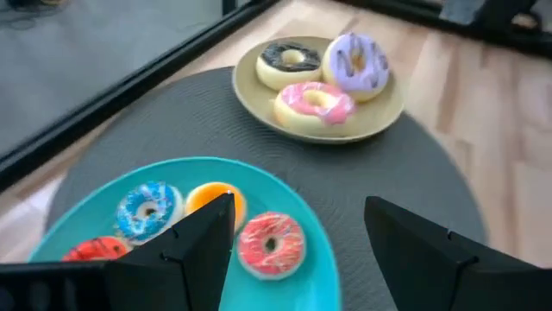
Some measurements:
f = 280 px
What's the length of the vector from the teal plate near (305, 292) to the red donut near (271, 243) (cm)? 4.0 cm
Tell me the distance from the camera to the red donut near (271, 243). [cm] 20.0 cm
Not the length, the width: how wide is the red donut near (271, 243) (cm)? 4.7 cm
